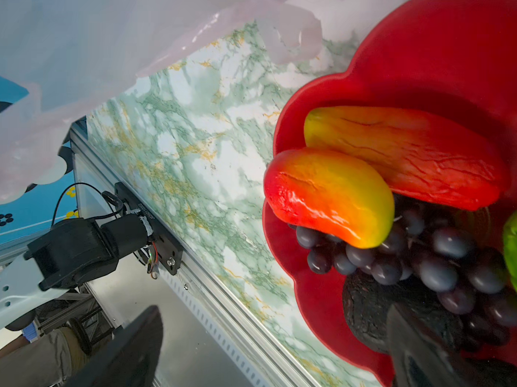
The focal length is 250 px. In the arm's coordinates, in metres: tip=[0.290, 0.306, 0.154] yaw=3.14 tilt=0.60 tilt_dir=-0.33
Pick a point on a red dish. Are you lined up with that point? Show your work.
Red dish: pixel (475, 54)
Spot straight below the gripper: (361, 200)
Offset right in the picture ≈ 0.055 m
Offset up in the picture ≈ 0.099 m
Picture right, in the arm's axes = (cos(yaw), sin(yaw)) = (cos(3.14), sin(3.14)) = (-1.000, 0.002)
Picture up, in the arm's axes = (-sin(yaw), cos(yaw)) = (-0.002, -1.000)
Move = offset right · picture right + offset up · picture up = 0.055 · (-1.000, 0.002) + 0.099 · (-0.002, -1.000) = (-0.055, -0.099) m
Goal = tip + move = (0.290, 0.306) + (-0.055, -0.099) = (0.235, 0.207) m
Length of the move = √((-0.055)² + (-0.099)²) = 0.113 m
Lined up (within 0.02 m)? 0.113 ≥ 0.02, so no
